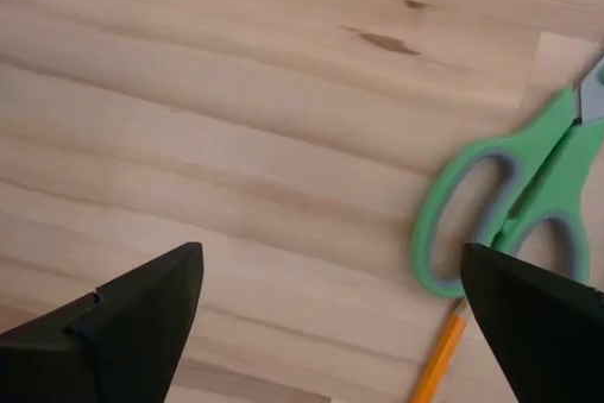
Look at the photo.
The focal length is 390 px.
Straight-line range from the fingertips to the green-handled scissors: 4.4 in.
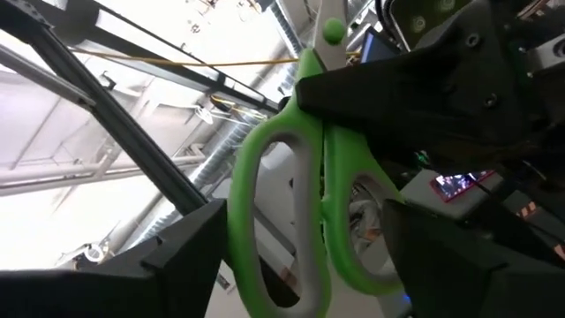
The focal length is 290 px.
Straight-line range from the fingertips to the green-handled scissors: 1.1 in.
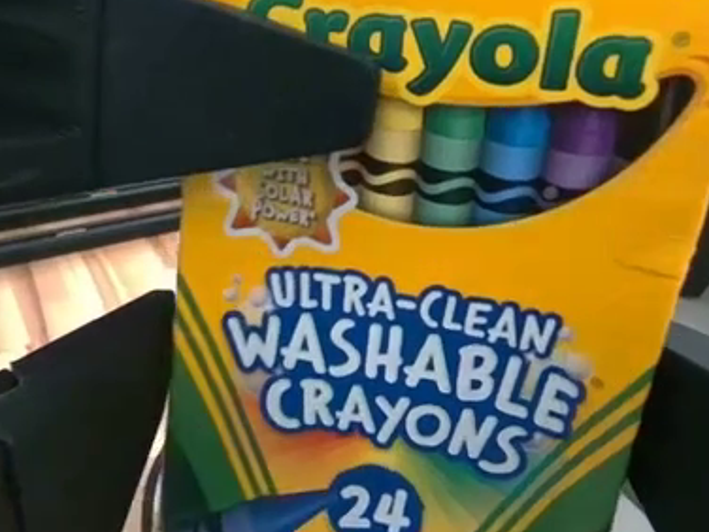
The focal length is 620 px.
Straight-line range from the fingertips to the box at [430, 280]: 1.2 in.
